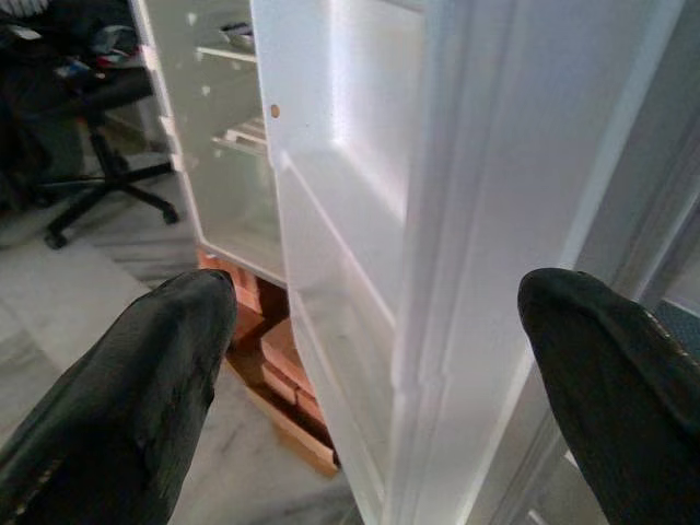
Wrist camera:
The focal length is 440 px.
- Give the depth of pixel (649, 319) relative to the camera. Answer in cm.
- 7.0 cm
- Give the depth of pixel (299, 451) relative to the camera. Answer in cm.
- 85.8 cm
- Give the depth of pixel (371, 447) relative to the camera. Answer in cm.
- 47.7 cm
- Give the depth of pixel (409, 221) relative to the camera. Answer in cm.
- 20.1 cm
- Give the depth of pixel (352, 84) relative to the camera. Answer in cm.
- 44.3 cm
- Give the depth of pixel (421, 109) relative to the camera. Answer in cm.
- 16.8 cm
